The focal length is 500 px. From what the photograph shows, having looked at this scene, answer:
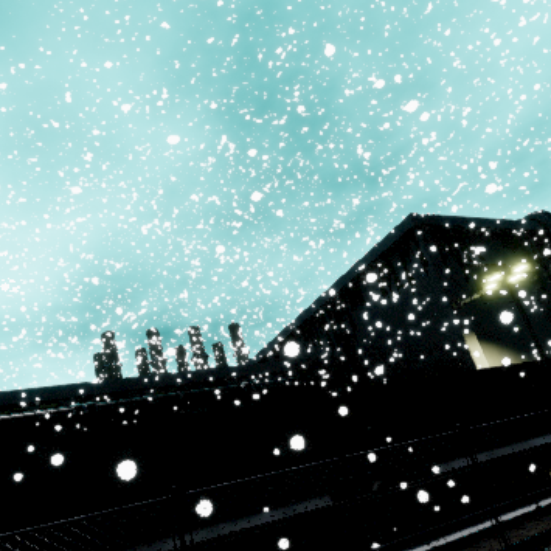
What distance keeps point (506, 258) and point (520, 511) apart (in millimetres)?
24396

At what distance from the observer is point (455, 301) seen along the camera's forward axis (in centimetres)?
2892

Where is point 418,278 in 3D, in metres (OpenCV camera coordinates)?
(8.78, 0.40, 31.32)

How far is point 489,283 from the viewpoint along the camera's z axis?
26.9 metres

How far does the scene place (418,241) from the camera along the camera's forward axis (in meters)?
30.7

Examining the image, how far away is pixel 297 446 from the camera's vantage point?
12.7 feet

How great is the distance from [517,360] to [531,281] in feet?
24.0

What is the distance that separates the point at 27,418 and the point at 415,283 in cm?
2339

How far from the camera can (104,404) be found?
84.5 feet

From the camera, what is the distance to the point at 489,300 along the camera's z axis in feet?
103

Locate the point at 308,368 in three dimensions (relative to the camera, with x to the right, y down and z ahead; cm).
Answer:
(218, 657, 3373)

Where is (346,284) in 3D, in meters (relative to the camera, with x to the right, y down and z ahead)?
(5.01, 0.89, 35.69)

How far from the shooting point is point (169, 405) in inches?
1077

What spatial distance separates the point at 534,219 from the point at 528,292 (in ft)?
20.7

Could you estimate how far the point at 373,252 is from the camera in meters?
33.1

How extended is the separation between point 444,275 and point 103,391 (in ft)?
67.9

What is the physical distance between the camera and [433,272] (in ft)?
97.3

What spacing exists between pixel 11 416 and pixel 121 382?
5.91 meters
